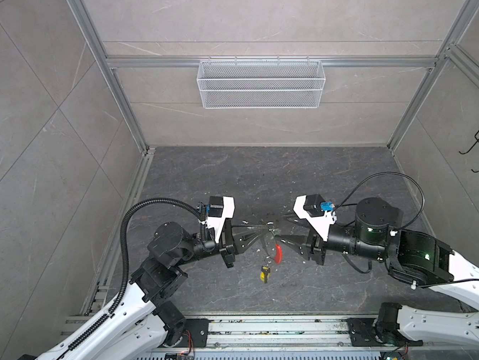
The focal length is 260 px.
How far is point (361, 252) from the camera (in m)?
0.466
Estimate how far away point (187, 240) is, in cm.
50.0
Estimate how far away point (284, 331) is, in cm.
76.5
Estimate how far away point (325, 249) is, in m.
0.500
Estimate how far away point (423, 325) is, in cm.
58.7
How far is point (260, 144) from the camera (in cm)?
125.3
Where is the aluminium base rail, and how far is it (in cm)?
(225, 331), 76.4 cm
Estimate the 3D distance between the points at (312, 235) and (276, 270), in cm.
43.6
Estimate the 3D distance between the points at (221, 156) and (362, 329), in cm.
82.9
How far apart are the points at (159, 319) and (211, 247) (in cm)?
28.2
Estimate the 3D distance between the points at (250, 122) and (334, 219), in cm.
77.7
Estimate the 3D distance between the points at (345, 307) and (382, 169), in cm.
61.8
